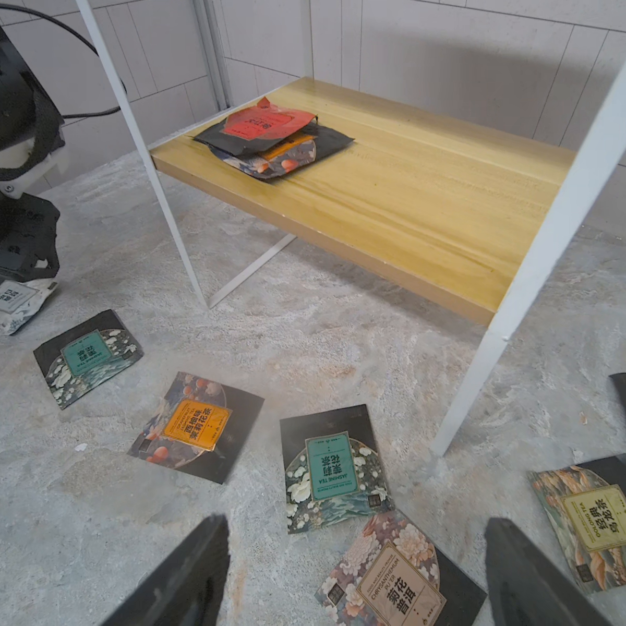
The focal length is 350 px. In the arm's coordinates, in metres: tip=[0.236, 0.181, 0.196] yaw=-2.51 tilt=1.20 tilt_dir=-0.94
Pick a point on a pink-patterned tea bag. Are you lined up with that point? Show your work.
Pink-patterned tea bag: pixel (389, 580)
Going straight down, the gripper lands at: (357, 616)
Gap right in the image ≈ 0.022 m
Gap up in the image ≈ 0.018 m
Image right, in the arm's axes = (cos(yaw), sin(yaw)) = (cos(-2.51), sin(-2.51)) = (-0.807, -0.590)
Image up, in the arm's axes = (-sin(yaw), cos(yaw)) = (0.590, -0.807)
Move = gap right · image right + gap up · image up = 0.022 · (-0.807, -0.590) + 0.018 · (0.590, -0.807) = (-0.007, -0.028) m
Target = tip + move = (0.236, 0.181) + (-0.007, -0.028) = (0.229, 0.153) m
Length of the move = √((-0.007)² + (-0.028)²) = 0.029 m
Lined up (within 0.02 m)? 0.029 ≥ 0.02, so no
